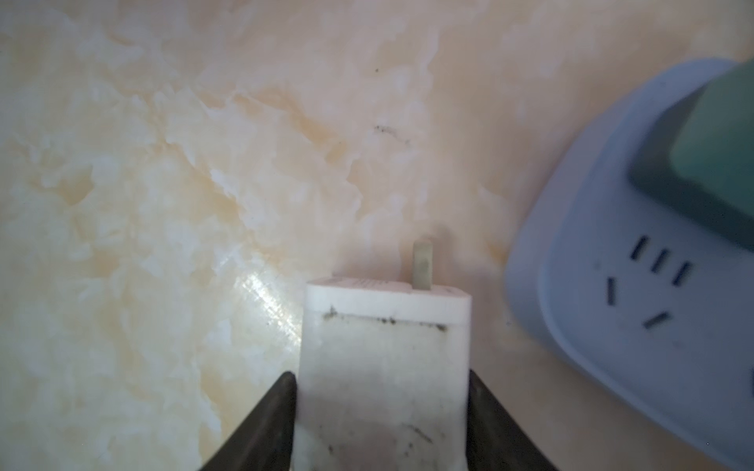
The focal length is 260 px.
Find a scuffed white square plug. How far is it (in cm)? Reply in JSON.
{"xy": [383, 367], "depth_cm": 7.7}
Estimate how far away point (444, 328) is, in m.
0.077
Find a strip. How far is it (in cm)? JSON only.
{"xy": [652, 285], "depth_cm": 7.6}
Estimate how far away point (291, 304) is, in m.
0.115
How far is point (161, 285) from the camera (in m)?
0.121
